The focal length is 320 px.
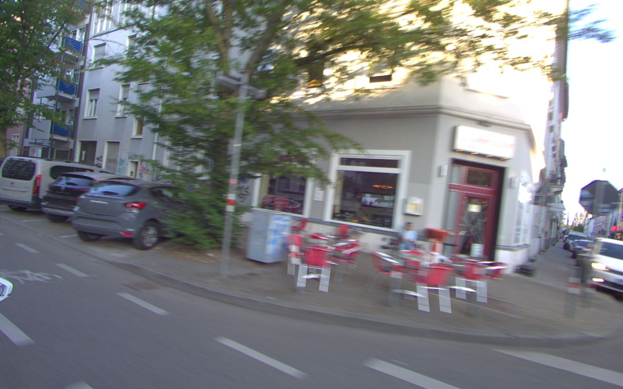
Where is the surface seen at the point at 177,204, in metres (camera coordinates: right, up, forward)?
(-3.47, -0.03, 8.17)

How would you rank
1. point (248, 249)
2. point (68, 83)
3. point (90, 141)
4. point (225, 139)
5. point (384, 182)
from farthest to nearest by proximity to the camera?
point (90, 141)
point (68, 83)
point (384, 182)
point (248, 249)
point (225, 139)

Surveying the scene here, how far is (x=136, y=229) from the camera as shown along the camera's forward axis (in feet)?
22.5

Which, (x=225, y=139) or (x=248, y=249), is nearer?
(x=225, y=139)

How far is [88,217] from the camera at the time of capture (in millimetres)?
6863

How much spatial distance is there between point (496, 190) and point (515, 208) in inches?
30.5

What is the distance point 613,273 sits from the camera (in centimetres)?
934

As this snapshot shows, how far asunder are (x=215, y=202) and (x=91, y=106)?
2038 cm

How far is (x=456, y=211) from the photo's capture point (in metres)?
10.0

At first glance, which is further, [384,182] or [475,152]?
[384,182]

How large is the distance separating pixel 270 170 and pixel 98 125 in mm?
19103

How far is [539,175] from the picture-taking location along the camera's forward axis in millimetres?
16491

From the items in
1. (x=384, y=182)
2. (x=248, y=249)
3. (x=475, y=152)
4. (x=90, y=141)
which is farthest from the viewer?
(x=90, y=141)

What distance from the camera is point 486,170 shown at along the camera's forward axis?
33.6 ft

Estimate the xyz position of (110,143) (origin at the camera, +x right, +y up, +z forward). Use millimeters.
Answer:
(-12566, 3596, 19872)

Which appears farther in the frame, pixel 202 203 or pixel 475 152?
pixel 475 152

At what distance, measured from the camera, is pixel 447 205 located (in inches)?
380

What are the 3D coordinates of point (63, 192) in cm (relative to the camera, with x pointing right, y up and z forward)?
(-691, 29, 888)

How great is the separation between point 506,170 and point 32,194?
14411 millimetres

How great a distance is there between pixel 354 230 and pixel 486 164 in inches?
181

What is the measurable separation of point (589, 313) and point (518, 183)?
4410mm

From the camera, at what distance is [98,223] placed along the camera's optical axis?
22.2 feet

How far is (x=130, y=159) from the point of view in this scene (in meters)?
18.3
